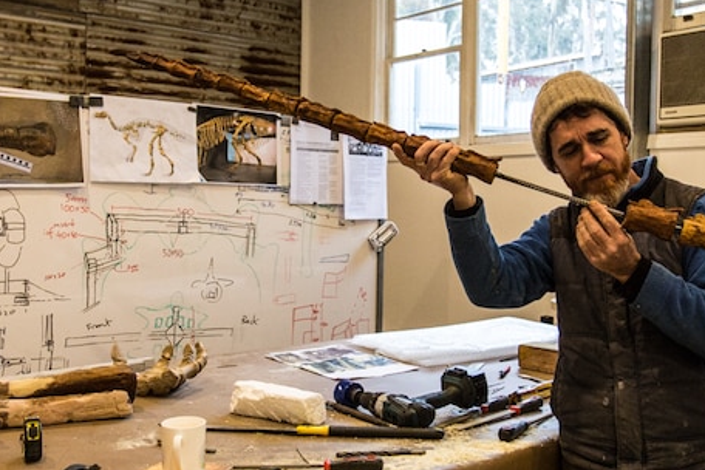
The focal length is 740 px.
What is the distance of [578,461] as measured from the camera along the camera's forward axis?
1.55 m

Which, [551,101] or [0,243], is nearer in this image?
[551,101]

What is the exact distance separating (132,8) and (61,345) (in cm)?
264

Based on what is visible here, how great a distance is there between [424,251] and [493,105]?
42.0 inches

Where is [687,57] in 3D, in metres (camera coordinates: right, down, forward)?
(1.53, -0.81, 3.42)

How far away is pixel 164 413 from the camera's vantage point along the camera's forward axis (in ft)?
5.57

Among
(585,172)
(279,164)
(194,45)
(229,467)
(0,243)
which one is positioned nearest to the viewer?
(229,467)

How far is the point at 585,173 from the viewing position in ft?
5.22

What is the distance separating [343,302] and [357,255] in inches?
11.2

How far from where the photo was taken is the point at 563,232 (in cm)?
168

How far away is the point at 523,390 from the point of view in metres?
1.91

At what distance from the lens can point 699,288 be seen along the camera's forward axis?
4.67 feet

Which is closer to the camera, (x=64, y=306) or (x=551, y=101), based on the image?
(x=551, y=101)

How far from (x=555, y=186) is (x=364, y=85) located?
179 centimetres

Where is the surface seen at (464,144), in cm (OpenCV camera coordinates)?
(68, -55, 453)

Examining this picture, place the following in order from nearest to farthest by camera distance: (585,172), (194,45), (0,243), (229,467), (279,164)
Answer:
(229,467) → (585,172) → (0,243) → (279,164) → (194,45)

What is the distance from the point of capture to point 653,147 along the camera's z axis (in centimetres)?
362

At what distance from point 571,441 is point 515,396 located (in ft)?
0.93

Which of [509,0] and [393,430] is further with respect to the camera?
[509,0]

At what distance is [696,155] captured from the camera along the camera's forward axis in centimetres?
345

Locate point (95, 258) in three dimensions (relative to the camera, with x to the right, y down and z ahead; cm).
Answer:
(-117, 11, 336)

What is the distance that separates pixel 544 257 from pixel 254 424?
0.76 metres

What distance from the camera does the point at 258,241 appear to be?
393cm
